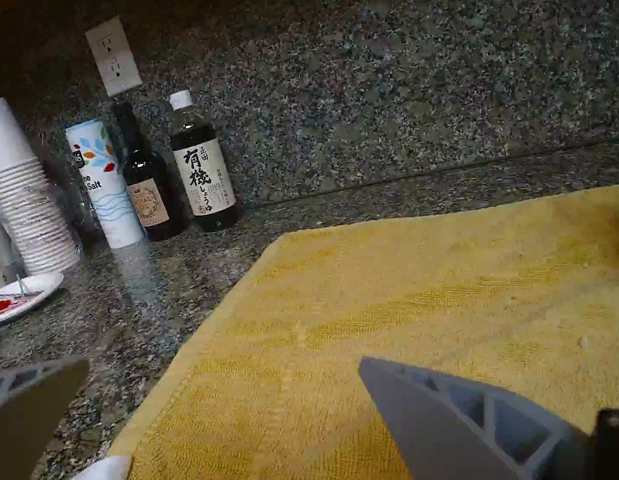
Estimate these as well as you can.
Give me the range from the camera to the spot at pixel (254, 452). 0.21 metres
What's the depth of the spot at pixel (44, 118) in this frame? 0.67 metres
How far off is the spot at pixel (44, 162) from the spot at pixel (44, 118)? 0.08 metres
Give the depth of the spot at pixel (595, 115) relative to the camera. 0.57 metres
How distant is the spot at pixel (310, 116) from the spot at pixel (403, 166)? 0.15 metres
